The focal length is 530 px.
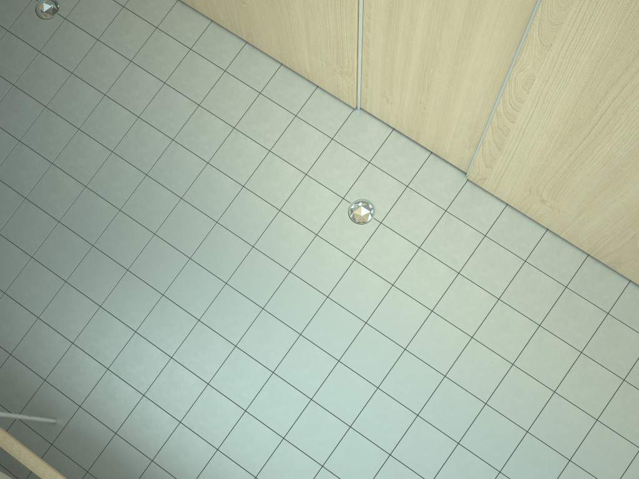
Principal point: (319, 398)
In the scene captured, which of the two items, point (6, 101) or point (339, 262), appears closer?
point (339, 262)

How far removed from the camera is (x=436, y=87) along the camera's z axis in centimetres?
314

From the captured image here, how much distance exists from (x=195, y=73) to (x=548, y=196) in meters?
2.68

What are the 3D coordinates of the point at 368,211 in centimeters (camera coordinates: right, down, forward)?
(34, -131, 372)

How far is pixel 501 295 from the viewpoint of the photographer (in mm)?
3602

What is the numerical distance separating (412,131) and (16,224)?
115 inches

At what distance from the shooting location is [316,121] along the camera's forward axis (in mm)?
3819

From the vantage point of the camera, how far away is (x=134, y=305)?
375cm

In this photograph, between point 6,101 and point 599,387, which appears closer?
point 599,387

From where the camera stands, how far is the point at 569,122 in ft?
8.92

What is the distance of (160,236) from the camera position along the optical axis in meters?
3.79

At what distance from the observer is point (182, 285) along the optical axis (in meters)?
3.74

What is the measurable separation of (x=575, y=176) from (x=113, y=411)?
3258mm

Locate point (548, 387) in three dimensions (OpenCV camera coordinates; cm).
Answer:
(152, -7, 351)

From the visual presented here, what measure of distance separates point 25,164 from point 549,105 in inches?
140

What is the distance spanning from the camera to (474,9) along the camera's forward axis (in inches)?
99.4

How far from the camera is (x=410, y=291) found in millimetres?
3640

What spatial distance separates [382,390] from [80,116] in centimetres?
302

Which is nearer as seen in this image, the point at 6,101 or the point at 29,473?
the point at 29,473

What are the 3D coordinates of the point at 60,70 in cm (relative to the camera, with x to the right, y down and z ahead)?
(-194, -247, 399)

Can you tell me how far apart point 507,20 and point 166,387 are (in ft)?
9.28
